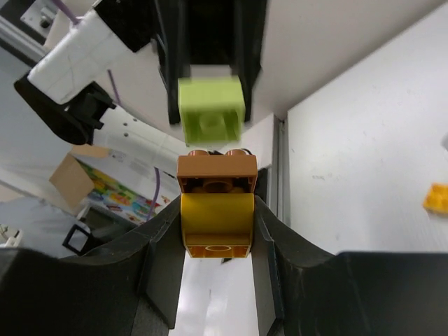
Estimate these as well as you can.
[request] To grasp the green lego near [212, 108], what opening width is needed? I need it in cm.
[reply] 2.9
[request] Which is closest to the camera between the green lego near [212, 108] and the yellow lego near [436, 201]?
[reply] green lego
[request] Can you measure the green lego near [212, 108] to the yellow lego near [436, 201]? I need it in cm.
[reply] 30.6
